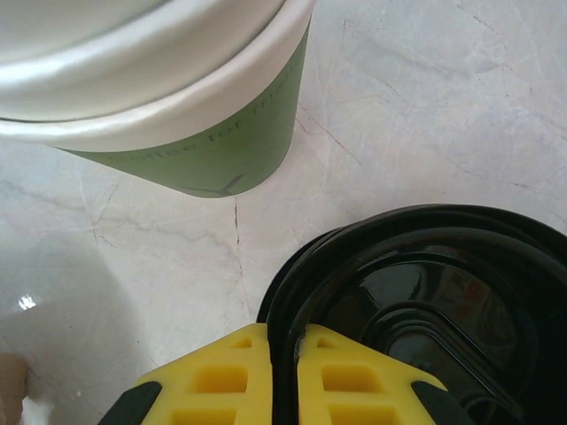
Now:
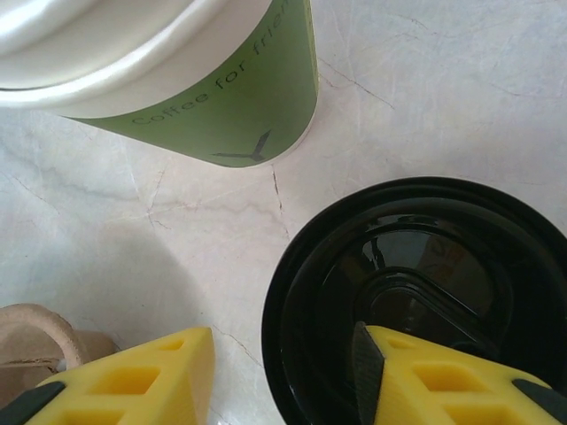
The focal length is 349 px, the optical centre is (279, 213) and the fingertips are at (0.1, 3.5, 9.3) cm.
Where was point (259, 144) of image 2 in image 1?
[229, 184]
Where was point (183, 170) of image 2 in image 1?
[140, 187]
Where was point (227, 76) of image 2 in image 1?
[221, 132]
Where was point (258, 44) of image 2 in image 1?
[258, 106]
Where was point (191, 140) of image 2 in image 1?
[164, 175]
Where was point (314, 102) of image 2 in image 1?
[287, 148]
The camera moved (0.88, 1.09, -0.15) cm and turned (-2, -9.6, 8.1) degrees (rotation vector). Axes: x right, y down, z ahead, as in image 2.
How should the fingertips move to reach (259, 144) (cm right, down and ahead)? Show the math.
In image 1: (229, 184)
Lens distortion: small
Without the rotation = (229, 184) rotated by (2, 9.6, -8.1) degrees = (283, 175)
Shift in y = 175 - 144 = 31 px
Pixels from centre = 175 - 213 = -38 px
Depth = (focal length * move down - pixels from centre * move ahead) / shift = (349 * 1.09 - (-38) * (-0.15)) / 31 = (380.41 - 5.7) / 31 = 374.71 / 31 = 12.1 cm
Right of the camera = (x - centre x) * depth / focal length = (259 - 279) * 12.1 / 349 = -0.7 cm
Down from the camera = (y - centre y) * depth / focal length = (144 - 213) * 12.1 / 349 = -2.4 cm
Offset = (right, down, depth) - fingertips = (-0.7, -2.4, 12.1) - (0.1, 3.5, 9.3) = (-0.8, -5.9, 2.8) cm
Is that point where the fingertips would close? no
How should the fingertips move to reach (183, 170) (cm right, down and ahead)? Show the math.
In image 1: (140, 187)
Lens distortion: small
Without the rotation = (140, 187) rotated by (2, 9.6, -8.1) degrees = (201, 191)
Shift in y = 191 - 170 = 21 px
Pixels from centre = 191 - 213 = -22 px
Depth = (focal length * move down - pixels from centre * move ahead) / shift = (349 * 1.09 - (-22) * (-0.15)) / 21 = (380.41 - 3.3) / 21 = 377.11 / 21 = 18.0 cm
Right of the camera = (x - centre x) * depth / focal length = (183 - 279) * 18.0 / 349 = -5.0 cm
Down from the camera = (y - centre y) * depth / focal length = (170 - 213) * 18.0 / 349 = -2.2 cm
Offset = (right, down, depth) - fingertips = (-5.0, -2.2, 18.0) - (0.1, 3.5, 9.3) = (-5.1, -5.7, 8.7) cm
Is that point where the fingertips would close? no
